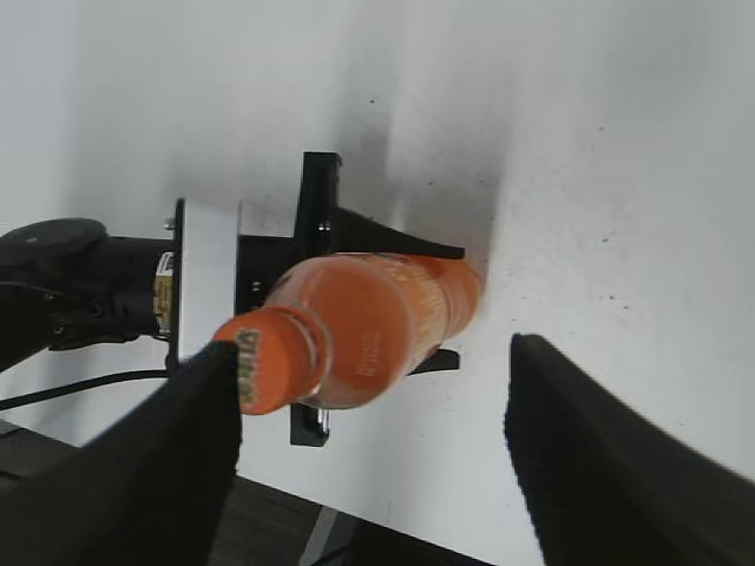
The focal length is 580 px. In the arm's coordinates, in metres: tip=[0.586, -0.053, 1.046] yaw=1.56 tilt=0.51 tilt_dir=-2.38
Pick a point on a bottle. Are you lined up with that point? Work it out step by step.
Bottle: at (378, 324)
Going straight down, the gripper lands at: (518, 271)
Offset right in the picture: about -0.028 m
Offset up in the picture: about -0.003 m
Picture right, in the arm's axes = (cos(yaw), sin(yaw)) = (cos(1.56), sin(1.56)) = (0.011, 1.000)
Picture up, in the arm's axes = (-sin(yaw), cos(yaw)) = (-1.000, 0.011)
Move = offset right * picture right + offset up * picture up = -0.028 * (0.011, 1.000) + (-0.003) * (-1.000, 0.011) = (0.003, -0.028) m
New position = tip + move = (0.586, -0.053) + (0.003, -0.028) = (0.589, -0.081) m
Length of the move = sqrt(0.003^2 + (-0.028)^2) = 0.028 m
Lined up (within 0.02 m)? 0.028 >= 0.02, so no
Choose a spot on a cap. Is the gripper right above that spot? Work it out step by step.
Cap: at (258, 360)
Going straight down, the gripper lands at: (518, 271)
Offset right in the picture: about -0.046 m
Offset up in the picture: about -0.005 m
Picture right, in the arm's axes = (cos(yaw), sin(yaw)) = (cos(1.56), sin(1.56)) = (0.011, 1.000)
Picture up, in the arm's axes = (-sin(yaw), cos(yaw)) = (-1.000, 0.011)
Move = offset right * picture right + offset up * picture up = -0.046 * (0.011, 1.000) + (-0.005) * (-1.000, 0.011) = (0.004, -0.046) m
New position = tip + move = (0.586, -0.053) + (0.004, -0.046) = (0.590, -0.099) m
Length of the move = sqrt(0.004^2 + (-0.046)^2) = 0.046 m
Lined up (within 0.02 m)? 0.046 >= 0.02, so no
